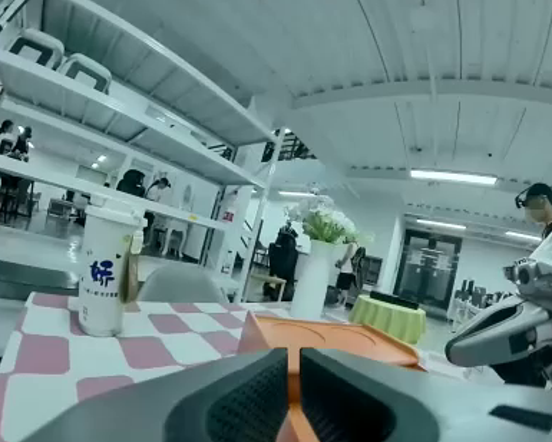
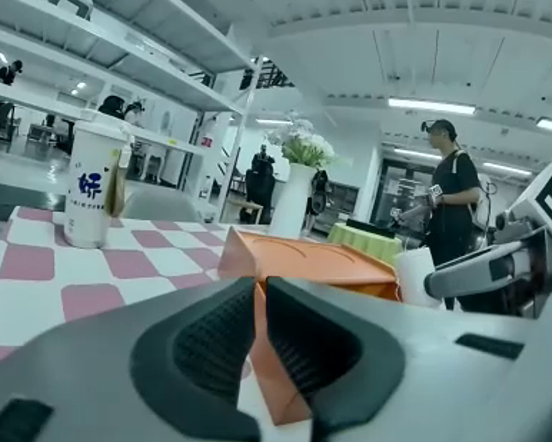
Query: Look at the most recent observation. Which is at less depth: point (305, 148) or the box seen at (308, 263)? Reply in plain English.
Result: In the comparison between point (305, 148) and the box seen at (308, 263), the closer to the camera is the box seen at (308, 263).
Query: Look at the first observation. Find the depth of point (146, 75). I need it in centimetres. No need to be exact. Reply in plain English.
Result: The z-distance from the camera to point (146, 75) is 126 cm.
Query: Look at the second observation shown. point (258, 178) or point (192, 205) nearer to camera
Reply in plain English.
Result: Of the two, point (258, 178) and point (192, 205), the one nearest the camera is point (192, 205).
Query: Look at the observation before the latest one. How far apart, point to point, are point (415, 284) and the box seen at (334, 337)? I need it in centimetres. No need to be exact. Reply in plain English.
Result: The segment joining point (415, 284) and the box seen at (334, 337) has a length of 520 cm.
